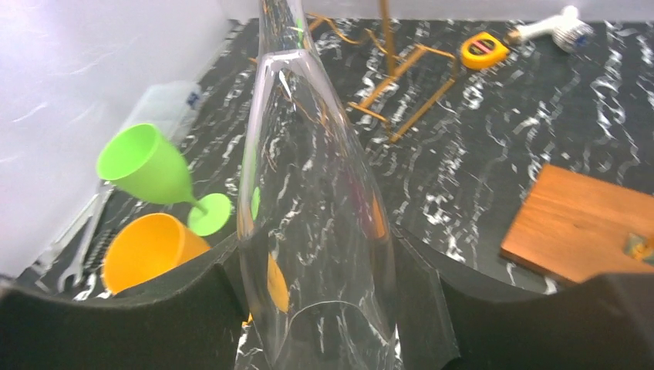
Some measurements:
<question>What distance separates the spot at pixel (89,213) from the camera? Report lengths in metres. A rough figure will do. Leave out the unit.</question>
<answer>0.61</answer>
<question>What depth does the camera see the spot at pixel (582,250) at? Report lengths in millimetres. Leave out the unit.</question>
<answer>325</answer>
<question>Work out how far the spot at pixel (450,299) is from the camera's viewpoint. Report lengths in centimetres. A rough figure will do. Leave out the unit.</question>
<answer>8</answer>
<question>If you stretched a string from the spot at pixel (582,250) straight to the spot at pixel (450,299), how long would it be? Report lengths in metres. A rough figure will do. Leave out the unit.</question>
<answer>0.33</answer>
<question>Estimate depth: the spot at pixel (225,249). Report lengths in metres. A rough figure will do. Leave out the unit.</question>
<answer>0.11</answer>
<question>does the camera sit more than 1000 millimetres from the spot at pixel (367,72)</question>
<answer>No.</answer>
